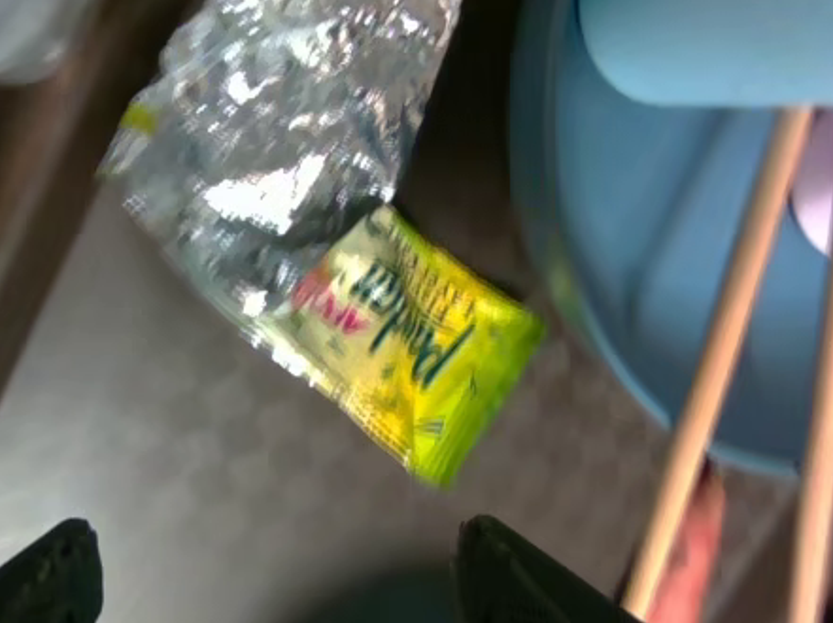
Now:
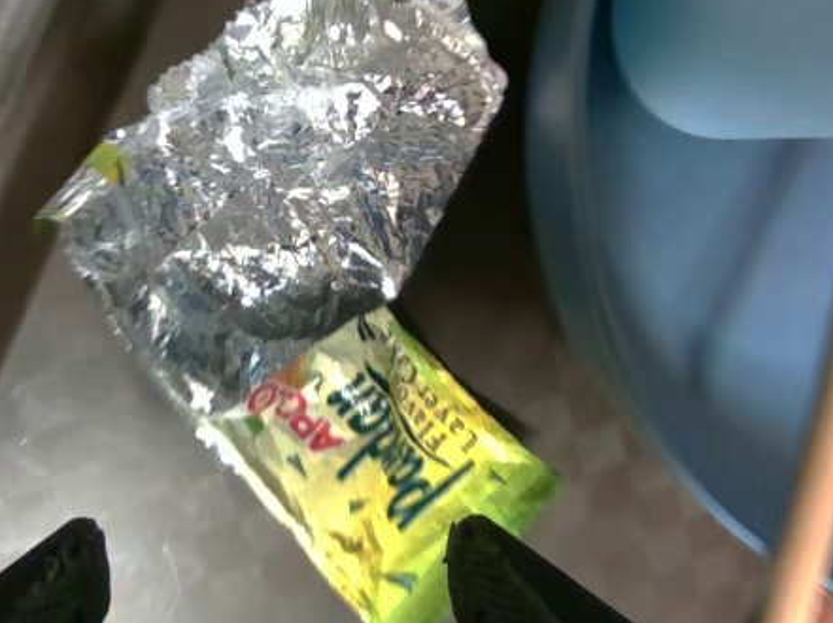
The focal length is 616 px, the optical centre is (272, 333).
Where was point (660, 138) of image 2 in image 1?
[613, 102]
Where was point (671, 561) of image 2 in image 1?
[601, 456]
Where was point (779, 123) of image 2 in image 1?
[703, 94]
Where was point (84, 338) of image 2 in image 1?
[131, 253]
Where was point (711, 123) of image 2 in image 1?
[653, 91]
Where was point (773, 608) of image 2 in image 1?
[671, 465]
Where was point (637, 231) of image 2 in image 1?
[590, 179]
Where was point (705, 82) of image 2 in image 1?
[650, 57]
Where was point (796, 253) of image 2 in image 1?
[713, 204]
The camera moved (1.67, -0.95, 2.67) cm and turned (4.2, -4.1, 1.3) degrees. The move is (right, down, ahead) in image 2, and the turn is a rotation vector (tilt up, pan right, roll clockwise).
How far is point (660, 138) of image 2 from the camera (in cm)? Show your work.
Match in image 1: (613, 102)
Lens distortion: small
Without the rotation = (613, 102) rotated by (-4.2, 4.1, -1.3) degrees = (658, 135)
Disparity in y = 135 − 138 = -3 px, too small to triangulate
Estimated depth ≈ 14.1 cm
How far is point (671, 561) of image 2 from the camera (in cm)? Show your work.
Match in image 1: (601, 456)
Lens distortion: small
Without the rotation = (601, 456) rotated by (-4.2, 4.1, -1.3) degrees = (670, 502)
Disparity in y = 502 − 561 = -59 px
Pixels from centre = 502 − 333 = 169 px
Depth = (focal length × move down − pixels from centre × move ahead) ÷ disparity = (616 × (-0.95) − 169 × 2.67) ÷ (-59) = (-585.2 − 451.23) ÷ (-59) = -1036.43 ÷ (-59) = 17.6 cm
